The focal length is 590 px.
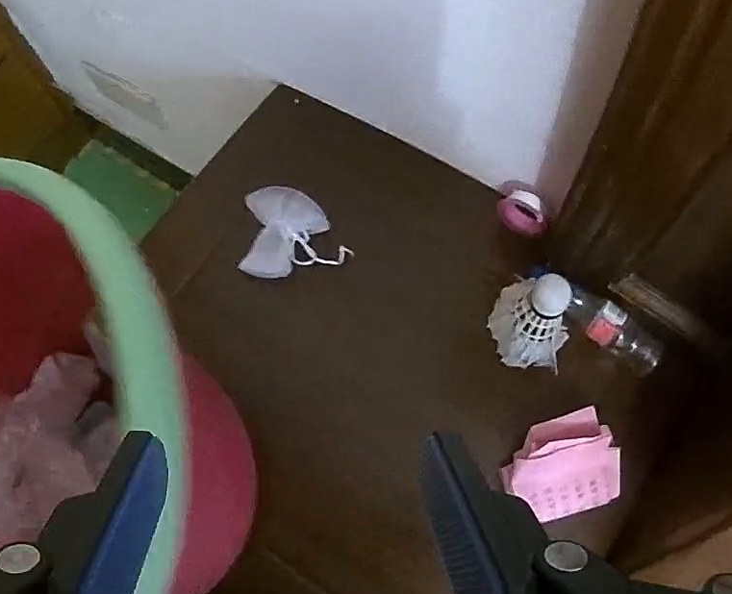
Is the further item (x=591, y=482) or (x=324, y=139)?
(x=324, y=139)

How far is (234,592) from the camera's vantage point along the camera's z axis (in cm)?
38.3

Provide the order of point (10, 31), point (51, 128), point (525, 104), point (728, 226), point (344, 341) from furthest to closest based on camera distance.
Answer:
point (51, 128) → point (10, 31) → point (344, 341) → point (525, 104) → point (728, 226)

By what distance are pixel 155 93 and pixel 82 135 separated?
1.626ft

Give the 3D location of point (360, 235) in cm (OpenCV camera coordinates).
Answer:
(-0.4, -5.0, 47.8)

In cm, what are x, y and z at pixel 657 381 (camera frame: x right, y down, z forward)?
(22.6, 6.4, 41.3)

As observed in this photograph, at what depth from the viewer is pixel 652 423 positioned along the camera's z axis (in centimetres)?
40.4

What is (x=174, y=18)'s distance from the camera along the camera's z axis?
537mm

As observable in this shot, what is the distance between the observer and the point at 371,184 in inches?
19.42

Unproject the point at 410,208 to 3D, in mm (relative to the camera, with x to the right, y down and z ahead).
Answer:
(37, -73, 483)

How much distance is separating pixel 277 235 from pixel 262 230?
0.031 meters

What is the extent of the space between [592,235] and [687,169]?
110 millimetres

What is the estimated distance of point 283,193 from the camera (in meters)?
0.463

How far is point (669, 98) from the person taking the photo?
9.54 inches

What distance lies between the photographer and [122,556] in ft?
0.270

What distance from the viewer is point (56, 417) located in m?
0.334

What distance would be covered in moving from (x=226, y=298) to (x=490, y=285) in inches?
8.21

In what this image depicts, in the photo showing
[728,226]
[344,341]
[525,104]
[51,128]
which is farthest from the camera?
[51,128]

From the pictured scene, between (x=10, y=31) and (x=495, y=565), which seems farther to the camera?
(x=10, y=31)

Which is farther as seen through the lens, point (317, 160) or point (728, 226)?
point (317, 160)

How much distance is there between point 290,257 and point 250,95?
0.240 meters

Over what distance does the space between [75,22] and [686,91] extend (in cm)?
76.4

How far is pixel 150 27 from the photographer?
0.585m
